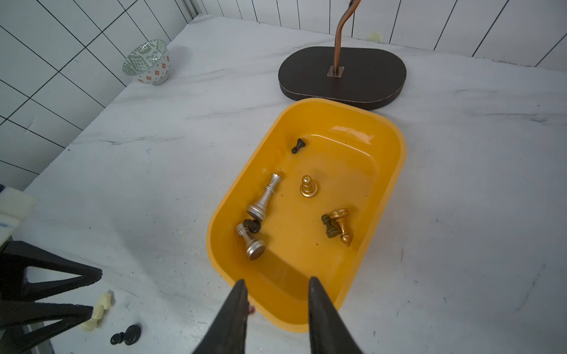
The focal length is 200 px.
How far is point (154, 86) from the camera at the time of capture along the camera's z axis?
1.679 feet

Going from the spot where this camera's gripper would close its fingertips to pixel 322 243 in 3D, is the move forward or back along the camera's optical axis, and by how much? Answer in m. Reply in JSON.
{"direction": "forward", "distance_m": 0.162}

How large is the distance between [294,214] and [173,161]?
259 mm

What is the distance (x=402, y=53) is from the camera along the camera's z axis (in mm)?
362

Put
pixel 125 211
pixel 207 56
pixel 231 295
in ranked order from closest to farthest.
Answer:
pixel 231 295
pixel 125 211
pixel 207 56

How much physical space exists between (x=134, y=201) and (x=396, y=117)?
471mm

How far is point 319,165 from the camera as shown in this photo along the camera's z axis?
0.303m

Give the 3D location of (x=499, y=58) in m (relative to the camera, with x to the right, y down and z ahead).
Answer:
(0.353, -0.174, 0.313)

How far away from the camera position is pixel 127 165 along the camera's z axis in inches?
16.20

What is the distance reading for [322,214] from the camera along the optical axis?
27.2 cm

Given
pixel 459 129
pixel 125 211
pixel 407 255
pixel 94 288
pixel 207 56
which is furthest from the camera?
pixel 207 56

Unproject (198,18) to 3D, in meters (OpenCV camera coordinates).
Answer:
(-0.239, -0.457, 0.615)

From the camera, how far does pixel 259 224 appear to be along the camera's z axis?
0.283 meters

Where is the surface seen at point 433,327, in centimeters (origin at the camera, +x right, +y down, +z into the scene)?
(16.1, 14.4, 20.2)

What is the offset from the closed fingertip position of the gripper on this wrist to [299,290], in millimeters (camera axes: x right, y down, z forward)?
(28, 78, 145)

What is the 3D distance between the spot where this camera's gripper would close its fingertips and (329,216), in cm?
17.8

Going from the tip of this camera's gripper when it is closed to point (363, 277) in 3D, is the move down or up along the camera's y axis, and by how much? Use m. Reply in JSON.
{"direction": "down", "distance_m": 0.060}

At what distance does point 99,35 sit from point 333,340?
73.6 centimetres

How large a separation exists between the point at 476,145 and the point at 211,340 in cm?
36.4

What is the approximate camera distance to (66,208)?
1.317 ft

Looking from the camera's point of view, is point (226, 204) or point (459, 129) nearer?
point (226, 204)

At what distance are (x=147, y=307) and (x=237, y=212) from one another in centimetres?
18.0

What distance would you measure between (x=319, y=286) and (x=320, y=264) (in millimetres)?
176

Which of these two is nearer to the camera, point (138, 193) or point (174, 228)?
point (174, 228)

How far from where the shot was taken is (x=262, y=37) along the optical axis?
1.602 ft

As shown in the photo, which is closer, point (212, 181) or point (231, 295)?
point (231, 295)

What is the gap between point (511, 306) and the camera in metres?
0.195
